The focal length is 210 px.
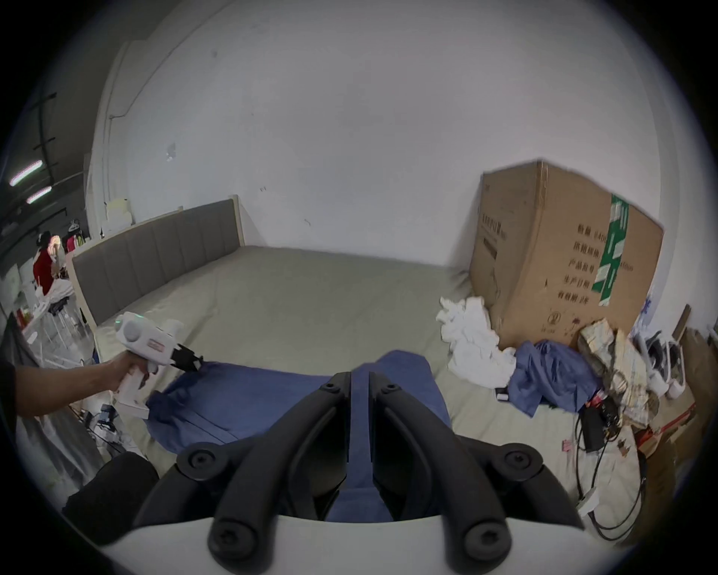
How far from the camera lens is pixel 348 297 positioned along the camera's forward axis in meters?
0.736

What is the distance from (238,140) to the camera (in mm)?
1058

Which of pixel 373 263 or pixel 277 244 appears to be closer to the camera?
pixel 373 263

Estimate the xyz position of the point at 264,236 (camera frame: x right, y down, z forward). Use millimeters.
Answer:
(-648, -358, 1342)

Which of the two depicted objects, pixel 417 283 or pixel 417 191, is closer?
pixel 417 283

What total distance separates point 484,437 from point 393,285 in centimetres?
61.1

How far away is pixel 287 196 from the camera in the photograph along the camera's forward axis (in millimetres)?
1149

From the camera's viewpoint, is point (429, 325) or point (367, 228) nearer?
point (429, 325)

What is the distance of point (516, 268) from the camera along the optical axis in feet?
1.322

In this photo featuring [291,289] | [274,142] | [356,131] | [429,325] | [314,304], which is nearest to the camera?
[429,325]

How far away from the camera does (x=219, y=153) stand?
1146mm

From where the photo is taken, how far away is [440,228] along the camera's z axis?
0.954 m

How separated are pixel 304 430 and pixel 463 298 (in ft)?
2.564

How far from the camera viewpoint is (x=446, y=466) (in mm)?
42

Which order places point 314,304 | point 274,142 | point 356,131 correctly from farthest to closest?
point 274,142
point 356,131
point 314,304

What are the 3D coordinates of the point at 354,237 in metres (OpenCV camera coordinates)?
(-0.023, -0.272, 1.129)

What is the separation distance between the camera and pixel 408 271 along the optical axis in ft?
3.051

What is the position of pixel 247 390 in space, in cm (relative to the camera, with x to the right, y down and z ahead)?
(-23.6, 21.7, 37.8)

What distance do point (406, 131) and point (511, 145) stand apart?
0.495 m

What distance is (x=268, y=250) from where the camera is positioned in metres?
1.240

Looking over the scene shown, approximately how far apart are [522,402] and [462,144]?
3.232 ft

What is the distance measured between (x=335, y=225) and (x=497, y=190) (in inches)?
32.36

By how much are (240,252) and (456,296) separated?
1.277 m
